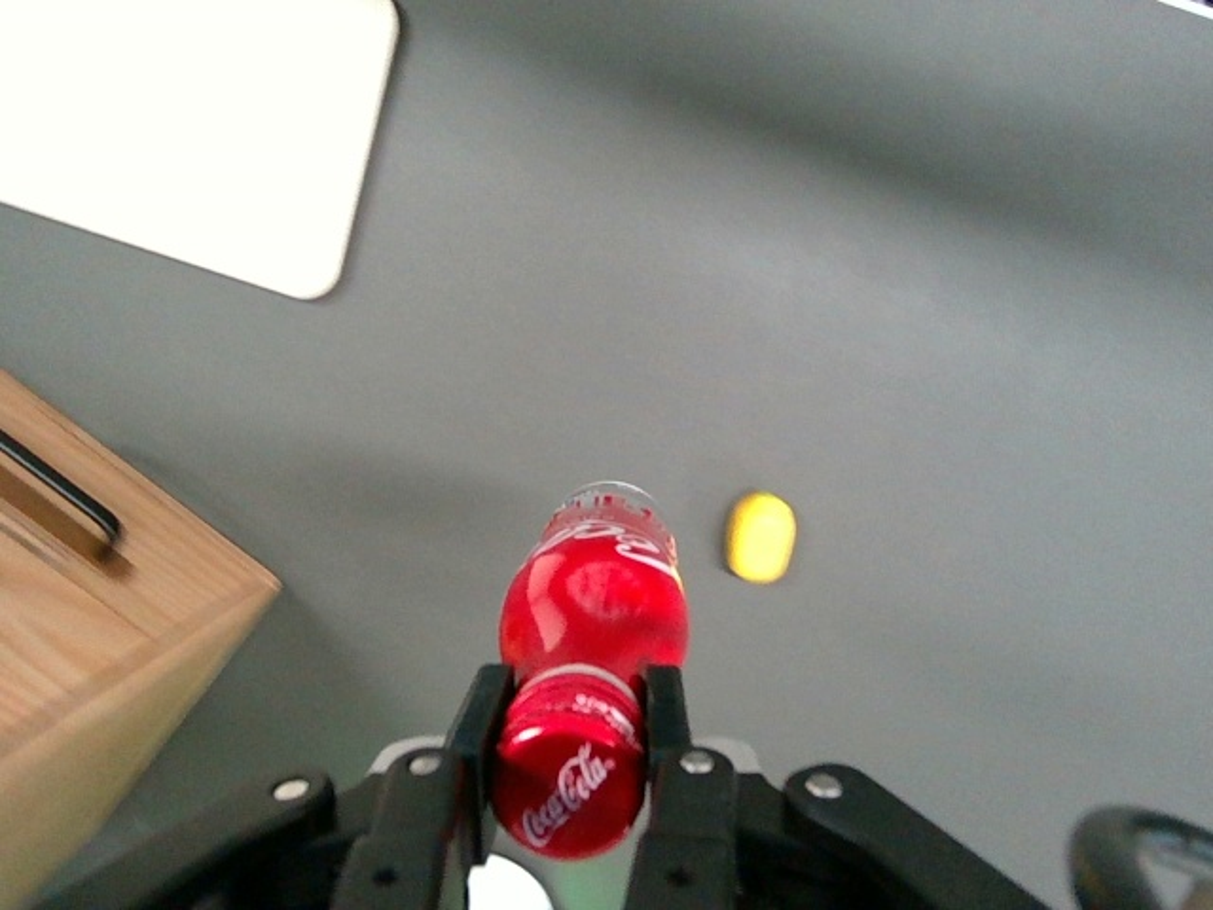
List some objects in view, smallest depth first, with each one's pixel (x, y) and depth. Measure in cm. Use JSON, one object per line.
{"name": "wooden drawer box", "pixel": [103, 653], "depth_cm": 50.3}
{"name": "white rectangular board", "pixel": [228, 137], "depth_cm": 61.9}
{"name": "yellow oval object", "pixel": [760, 529], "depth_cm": 62.9}

